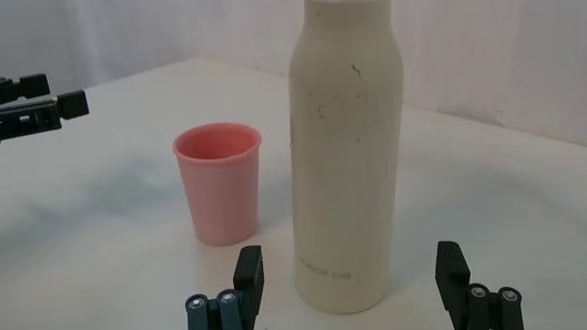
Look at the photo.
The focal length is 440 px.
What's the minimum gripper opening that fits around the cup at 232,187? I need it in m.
0.055 meters
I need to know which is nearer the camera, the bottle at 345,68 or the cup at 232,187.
the bottle
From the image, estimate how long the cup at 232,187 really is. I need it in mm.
100 millimeters
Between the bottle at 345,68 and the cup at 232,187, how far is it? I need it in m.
0.159 meters
